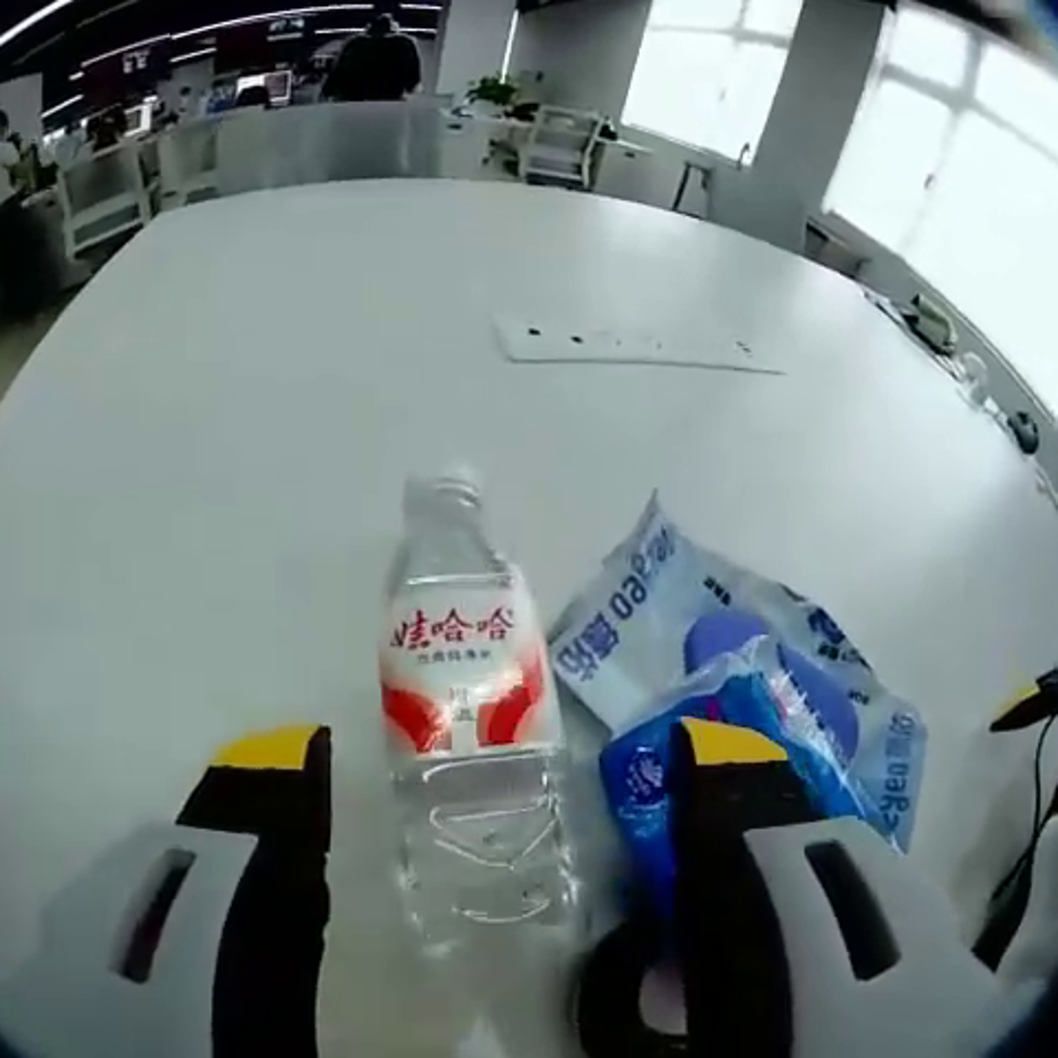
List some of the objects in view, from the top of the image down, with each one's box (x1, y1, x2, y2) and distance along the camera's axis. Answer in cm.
- white chair: [518, 106, 604, 190], 224.8 cm
- white chair: [705, 165, 807, 256], 102.8 cm
- white power strip: [496, 317, 785, 375], 32.0 cm
- clear plastic water bottle: [379, 474, 575, 946], 11.2 cm
- blue plastic package: [551, 496, 926, 849], 18.6 cm
- blue plastic package: [600, 635, 884, 919], 13.4 cm

